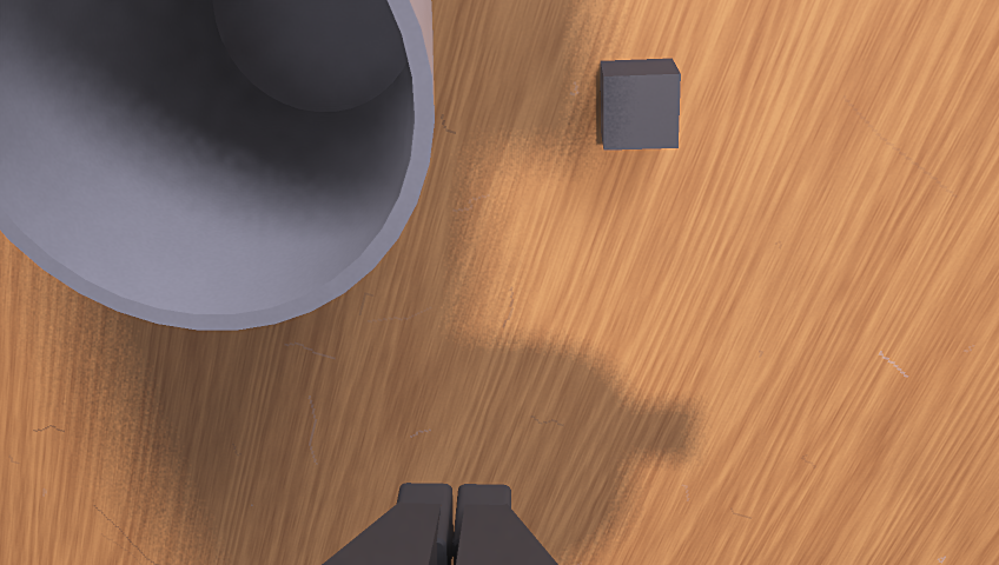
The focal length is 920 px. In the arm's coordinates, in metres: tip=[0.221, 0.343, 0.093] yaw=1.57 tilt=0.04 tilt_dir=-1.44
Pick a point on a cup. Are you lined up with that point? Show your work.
Cup: pixel (212, 148)
Where the gripper would land: (492, 277)
Error right in the picture ≈ -0.058 m
Error up in the picture ≈ 0.047 m
Picture right, in the arm's axes = (cos(yaw), sin(yaw)) = (cos(1.57), sin(1.57)) = (0.001, 1.000)
Picture up, in the arm's axes = (-sin(yaw), cos(yaw)) = (-1.000, 0.001)
Move = error right · picture right + error up · picture up = -0.058 · (0.001, 1.000) + 0.047 · (-1.000, 0.001) = (-0.047, -0.058) m
Target = tip + move = (0.221, 0.343) + (-0.047, -0.058) = (0.174, 0.285) m
Distance to move = √((-0.047)² + (-0.058)²) = 0.075 m
Lined up (within 0.02 m)? 0.075 ≥ 0.02, so no
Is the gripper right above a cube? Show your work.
Cube: pixel (640, 104)
Where the gripper would land: (492, 277)
Error right in the picture ≈ 0.035 m
Error up in the picture ≈ 0.053 m
Picture right, in the arm's axes = (cos(yaw), sin(yaw)) = (cos(1.57), sin(1.57)) = (0.001, 1.000)
Picture up, in the arm's axes = (-sin(yaw), cos(yaw)) = (-1.000, 0.001)
Move = error right · picture right + error up · picture up = 0.035 · (0.001, 1.000) + 0.053 · (-1.000, 0.001) = (-0.053, 0.035) m
Target = tip + move = (0.221, 0.343) + (-0.053, 0.035) = (0.168, 0.378) m
Distance to move = √((-0.053)² + 0.035²) = 0.064 m
Lined up (within 0.02 m)? 0.064 ≥ 0.02, so no
